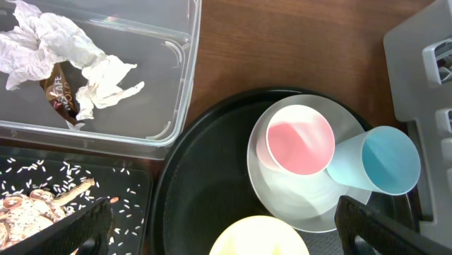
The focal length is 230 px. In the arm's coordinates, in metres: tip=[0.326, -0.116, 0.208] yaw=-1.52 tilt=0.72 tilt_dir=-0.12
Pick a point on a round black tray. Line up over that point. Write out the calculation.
Round black tray: at (205, 195)
Spot straight below the gripper: (200, 194)
Offset right in the image ≈ 0.006 m
Offset up in the image ≈ -0.001 m
Image right, in the arm's axes = (cos(yaw), sin(yaw)) = (cos(-1.52), sin(-1.52)) = (0.051, -0.999)
Image up, in the arm's axes = (-sin(yaw), cos(yaw)) = (0.999, 0.051)
Move = offset right * image right + offset up * image up = 0.006 * (0.051, -0.999) + (-0.001) * (0.999, 0.051) = (-0.001, -0.006) m
Goal = tip + move = (0.326, -0.116) + (-0.001, -0.006) = (0.325, -0.122) m
Length of the move = sqrt((-0.001)^2 + (-0.006)^2) = 0.006 m
Lined up to begin with (within 0.02 m)? 0.006 < 0.02, so yes
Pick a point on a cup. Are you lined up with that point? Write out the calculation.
Cup: at (376, 162)
Spot straight below the gripper: (200, 194)
Offset right in the image ≈ 0.205 m
Offset up in the image ≈ 0.039 m
Image right, in the arm's axes = (cos(yaw), sin(yaw)) = (cos(-1.52), sin(-1.52)) = (0.051, -0.999)
Image up, in the arm's axes = (-sin(yaw), cos(yaw)) = (0.999, 0.051)
Move = offset right * image right + offset up * image up = 0.205 * (0.051, -0.999) + 0.039 * (0.999, 0.051) = (0.049, -0.203) m
Goal = tip + move = (0.326, -0.116) + (0.049, -0.203) = (0.375, -0.319) m
Length of the move = sqrt(0.049^2 + (-0.203)^2) = 0.209 m
Lined up (within 0.02 m)? 0.209 >= 0.02, so no
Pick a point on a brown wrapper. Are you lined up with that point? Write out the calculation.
Brown wrapper: at (55, 85)
Spot straight below the gripper: (200, 194)
Offset right in the image ≈ -0.179 m
Offset up in the image ≈ 0.125 m
Image right, in the arm's axes = (cos(yaw), sin(yaw)) = (cos(-1.52), sin(-1.52)) = (0.051, -0.999)
Image up, in the arm's axes = (-sin(yaw), cos(yaw)) = (0.999, 0.051)
Move = offset right * image right + offset up * image up = -0.179 * (0.051, -0.999) + 0.125 * (0.999, 0.051) = (0.116, 0.185) m
Goal = tip + move = (0.326, -0.116) + (0.116, 0.185) = (0.442, 0.069) m
Length of the move = sqrt(0.116^2 + 0.185^2) = 0.218 m
Lined up (within 0.02 m)? 0.218 >= 0.02, so no
